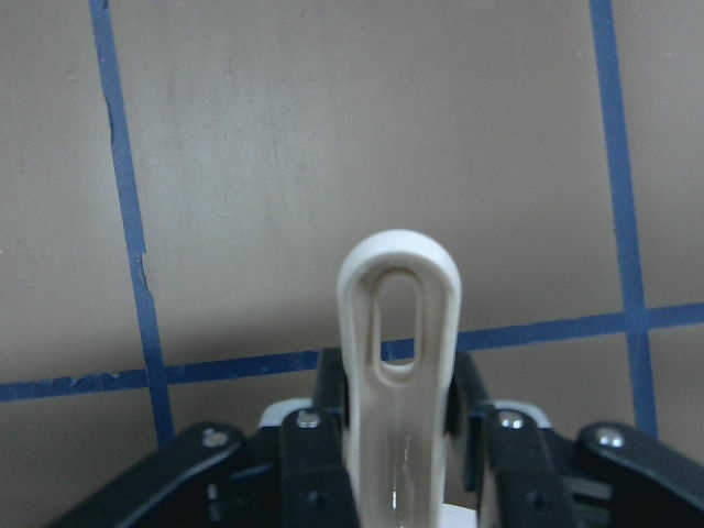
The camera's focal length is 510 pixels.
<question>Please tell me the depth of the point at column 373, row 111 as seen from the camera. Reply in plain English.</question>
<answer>In camera coordinates, the point at column 373, row 111 has a depth of 0.246 m.</answer>
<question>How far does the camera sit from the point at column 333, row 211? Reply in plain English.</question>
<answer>Judging by eye, the point at column 333, row 211 is 0.248 m from the camera.</answer>
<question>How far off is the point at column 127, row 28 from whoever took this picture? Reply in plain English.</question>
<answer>The point at column 127, row 28 appears at a camera distance of 0.258 m.</answer>
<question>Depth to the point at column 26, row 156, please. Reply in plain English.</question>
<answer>From the lens, the point at column 26, row 156 is about 0.264 m away.</answer>
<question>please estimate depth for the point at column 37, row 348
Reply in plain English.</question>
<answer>Relative to the camera, the point at column 37, row 348 sits at a depth of 0.265 m.</answer>
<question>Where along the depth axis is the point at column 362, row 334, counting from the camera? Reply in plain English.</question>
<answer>Seen from the camera, the point at column 362, row 334 lies at a depth of 0.144 m.</answer>
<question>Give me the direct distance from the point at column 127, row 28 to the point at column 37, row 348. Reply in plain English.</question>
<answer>From the point at column 127, row 28 to the point at column 37, row 348 it is 0.172 m.</answer>
